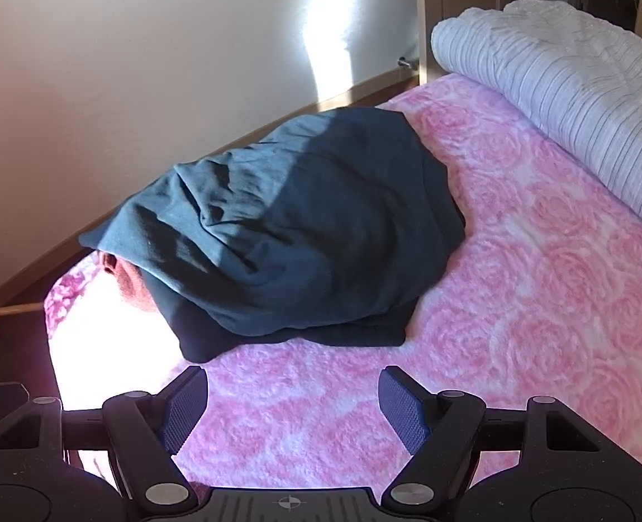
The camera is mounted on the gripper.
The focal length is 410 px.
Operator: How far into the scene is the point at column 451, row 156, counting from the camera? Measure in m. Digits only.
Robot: 0.636
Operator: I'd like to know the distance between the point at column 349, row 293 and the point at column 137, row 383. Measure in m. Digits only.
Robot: 0.260
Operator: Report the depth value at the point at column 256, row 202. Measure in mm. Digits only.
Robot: 531
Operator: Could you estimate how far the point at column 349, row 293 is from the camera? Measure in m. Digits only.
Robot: 0.455
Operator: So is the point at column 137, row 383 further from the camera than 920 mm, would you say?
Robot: No.
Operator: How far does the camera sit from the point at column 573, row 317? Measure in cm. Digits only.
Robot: 43.9
